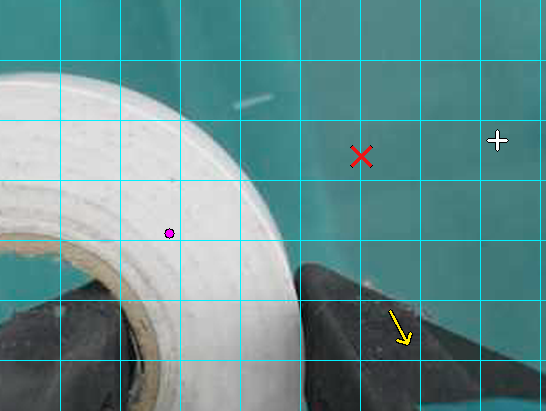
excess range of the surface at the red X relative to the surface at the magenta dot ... 203 mm.
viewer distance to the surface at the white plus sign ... 350 mm.
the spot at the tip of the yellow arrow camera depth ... 113 mm.
